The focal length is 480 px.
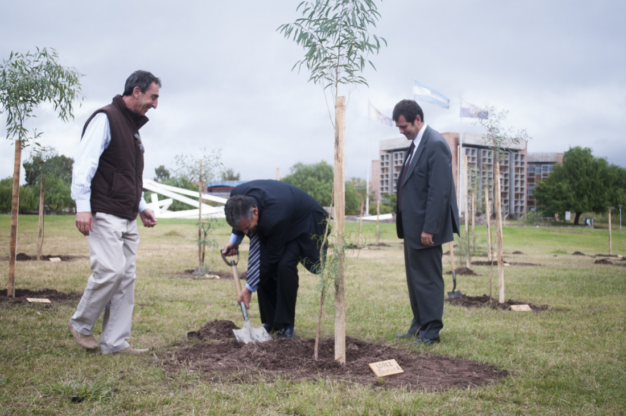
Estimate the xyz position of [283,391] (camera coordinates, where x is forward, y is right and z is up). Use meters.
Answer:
(3.00, -0.19, -1.14)

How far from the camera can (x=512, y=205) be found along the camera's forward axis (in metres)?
70.6

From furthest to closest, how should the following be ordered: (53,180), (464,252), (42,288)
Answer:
1. (464,252)
2. (53,180)
3. (42,288)

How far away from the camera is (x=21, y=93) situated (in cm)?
567

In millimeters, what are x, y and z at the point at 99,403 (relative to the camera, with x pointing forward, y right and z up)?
(2721, -1206, -1105)

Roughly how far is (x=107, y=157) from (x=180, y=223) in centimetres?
2897

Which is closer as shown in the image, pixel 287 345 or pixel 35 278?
pixel 287 345

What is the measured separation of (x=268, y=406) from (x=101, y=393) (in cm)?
100

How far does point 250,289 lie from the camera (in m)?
4.41

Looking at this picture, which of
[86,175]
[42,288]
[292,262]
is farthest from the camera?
[42,288]

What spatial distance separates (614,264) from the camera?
13.3 meters

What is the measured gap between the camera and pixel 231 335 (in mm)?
4586

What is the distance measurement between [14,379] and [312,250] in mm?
2501

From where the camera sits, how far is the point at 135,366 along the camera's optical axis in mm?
3477

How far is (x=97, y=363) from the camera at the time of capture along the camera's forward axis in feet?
11.6

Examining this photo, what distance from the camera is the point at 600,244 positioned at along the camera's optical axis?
81.1 feet

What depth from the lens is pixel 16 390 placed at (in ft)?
9.45

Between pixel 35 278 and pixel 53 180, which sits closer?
pixel 35 278

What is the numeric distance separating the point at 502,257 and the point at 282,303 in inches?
131

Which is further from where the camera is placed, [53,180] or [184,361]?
[53,180]

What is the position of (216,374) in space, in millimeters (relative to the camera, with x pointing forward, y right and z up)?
(3314, -663, -1147)

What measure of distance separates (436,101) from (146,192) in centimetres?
3543

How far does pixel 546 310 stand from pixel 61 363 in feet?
18.3
